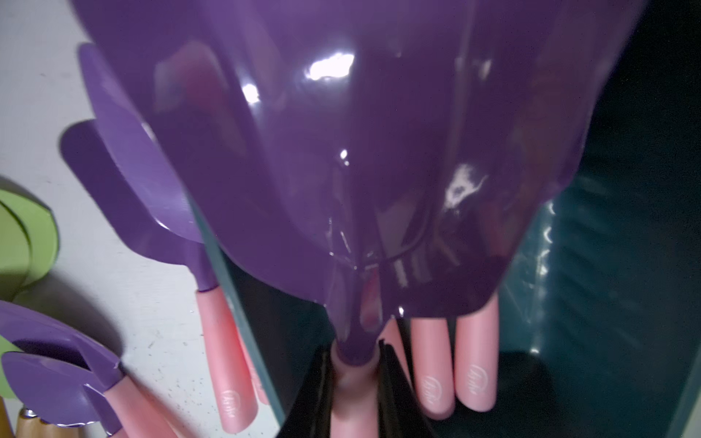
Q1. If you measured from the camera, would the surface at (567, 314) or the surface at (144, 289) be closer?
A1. The surface at (567, 314) is closer to the camera.

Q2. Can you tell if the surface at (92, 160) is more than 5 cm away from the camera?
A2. Yes.

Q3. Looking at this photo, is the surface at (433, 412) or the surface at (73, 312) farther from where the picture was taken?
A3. The surface at (73, 312) is the farther one.

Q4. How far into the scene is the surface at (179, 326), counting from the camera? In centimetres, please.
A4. Around 19.3 cm.

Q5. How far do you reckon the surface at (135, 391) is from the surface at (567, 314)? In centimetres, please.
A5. Just about 33.6 cm.

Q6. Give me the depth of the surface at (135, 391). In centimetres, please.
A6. The depth is 21.8 cm.

